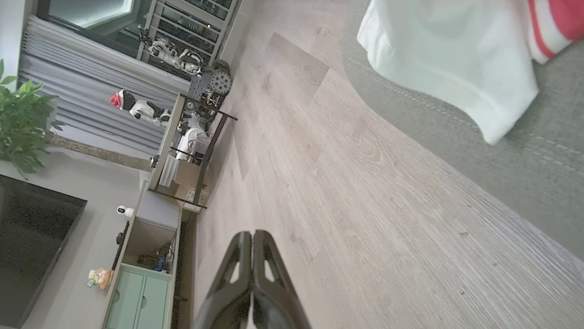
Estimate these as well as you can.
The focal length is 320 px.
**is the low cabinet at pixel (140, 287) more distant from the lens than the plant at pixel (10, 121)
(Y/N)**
N

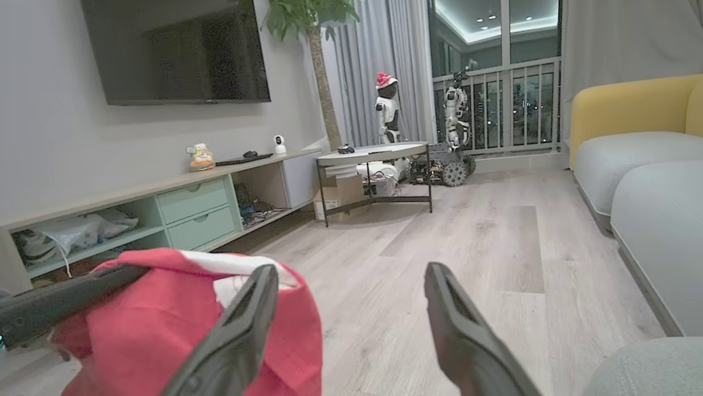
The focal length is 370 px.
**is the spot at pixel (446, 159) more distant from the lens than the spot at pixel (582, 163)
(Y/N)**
Y

